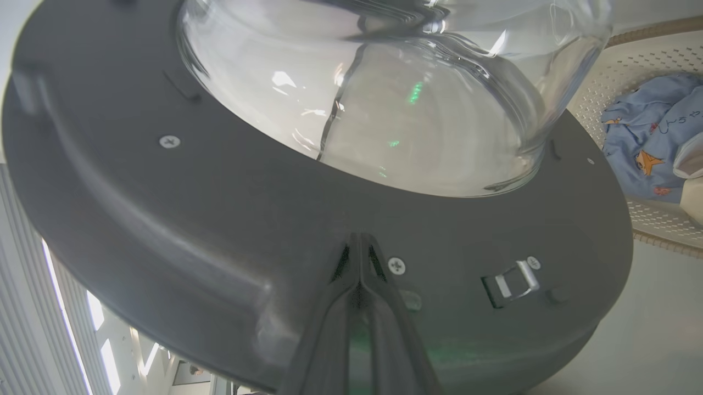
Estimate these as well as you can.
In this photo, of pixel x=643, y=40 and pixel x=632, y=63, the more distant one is pixel x=632, y=63.
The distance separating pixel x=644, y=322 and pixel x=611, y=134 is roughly 28.9cm.
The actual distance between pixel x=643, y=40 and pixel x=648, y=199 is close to 21.7cm.
